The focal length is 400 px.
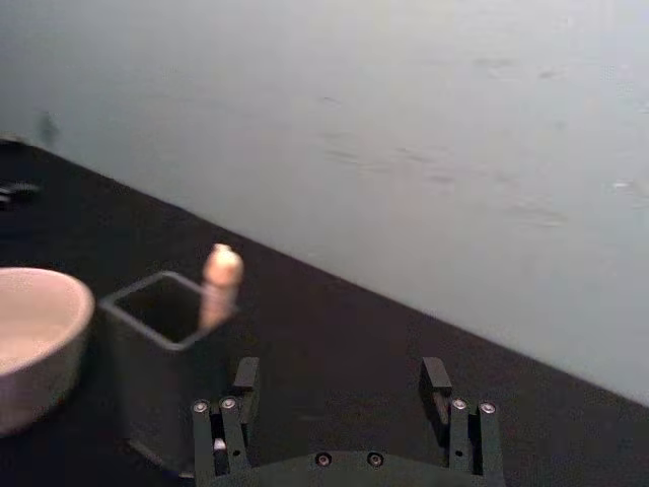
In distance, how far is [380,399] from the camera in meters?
0.360

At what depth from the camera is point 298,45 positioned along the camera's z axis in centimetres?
46.0

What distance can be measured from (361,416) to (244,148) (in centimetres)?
37.4

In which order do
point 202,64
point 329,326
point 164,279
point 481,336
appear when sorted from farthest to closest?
point 202,64 → point 481,336 → point 329,326 → point 164,279

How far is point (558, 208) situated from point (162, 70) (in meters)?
0.544

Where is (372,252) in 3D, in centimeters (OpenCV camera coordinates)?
(6.3, 1.0, 50.2)

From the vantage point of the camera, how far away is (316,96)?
469 millimetres

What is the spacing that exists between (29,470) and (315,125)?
16.19 inches

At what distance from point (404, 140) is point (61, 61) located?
0.632 meters

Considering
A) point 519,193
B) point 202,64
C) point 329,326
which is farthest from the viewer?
point 202,64

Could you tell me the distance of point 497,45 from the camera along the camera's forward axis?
36.3 cm

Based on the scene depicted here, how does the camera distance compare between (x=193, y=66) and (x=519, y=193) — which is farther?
(x=193, y=66)

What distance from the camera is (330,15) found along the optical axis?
430mm

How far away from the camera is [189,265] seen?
0.498m

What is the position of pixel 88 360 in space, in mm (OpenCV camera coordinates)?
(-204, 102, 346)

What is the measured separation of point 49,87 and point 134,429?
720mm

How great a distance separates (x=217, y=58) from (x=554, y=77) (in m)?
0.395

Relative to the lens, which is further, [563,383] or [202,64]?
[202,64]

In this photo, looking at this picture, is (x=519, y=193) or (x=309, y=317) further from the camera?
(x=309, y=317)

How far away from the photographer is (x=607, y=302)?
1.274 ft

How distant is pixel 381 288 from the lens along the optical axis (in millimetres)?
513

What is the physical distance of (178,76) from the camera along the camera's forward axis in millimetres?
565

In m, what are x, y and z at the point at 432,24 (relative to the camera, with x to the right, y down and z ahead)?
(0.107, -0.212, 0.384)
